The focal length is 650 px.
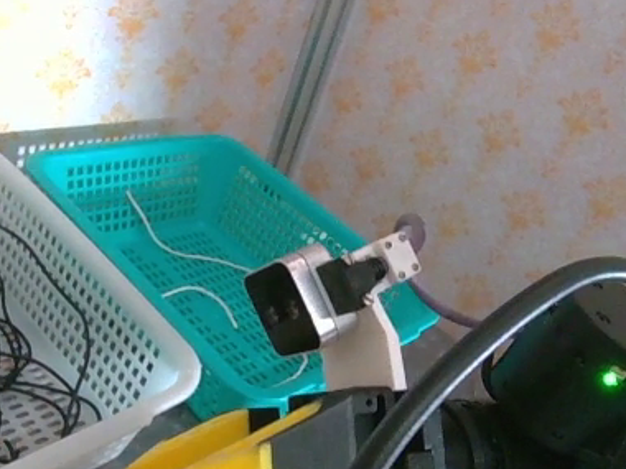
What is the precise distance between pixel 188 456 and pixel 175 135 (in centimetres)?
52.8

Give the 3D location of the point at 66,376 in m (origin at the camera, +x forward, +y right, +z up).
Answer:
(0.522, -0.203, -0.117)

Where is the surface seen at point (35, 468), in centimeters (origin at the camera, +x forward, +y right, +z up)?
(34.6, -15.4, -13.0)

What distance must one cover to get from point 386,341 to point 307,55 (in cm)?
67.9

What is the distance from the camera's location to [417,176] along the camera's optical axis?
836 mm

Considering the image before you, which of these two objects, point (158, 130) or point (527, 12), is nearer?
point (527, 12)

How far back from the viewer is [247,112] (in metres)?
0.876

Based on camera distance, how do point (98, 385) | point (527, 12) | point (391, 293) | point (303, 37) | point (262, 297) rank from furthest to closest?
point (303, 37), point (527, 12), point (391, 293), point (98, 385), point (262, 297)

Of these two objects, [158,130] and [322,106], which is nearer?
[158,130]

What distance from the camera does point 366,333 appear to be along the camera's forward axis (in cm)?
26.1

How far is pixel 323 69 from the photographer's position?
0.879 meters

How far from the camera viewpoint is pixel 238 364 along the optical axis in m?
0.610

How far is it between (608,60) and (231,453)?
620 millimetres

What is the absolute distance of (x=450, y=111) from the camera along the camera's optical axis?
0.791 metres

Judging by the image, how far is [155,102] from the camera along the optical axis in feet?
2.470

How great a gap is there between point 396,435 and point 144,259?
25.91 inches

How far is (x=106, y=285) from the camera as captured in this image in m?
0.501
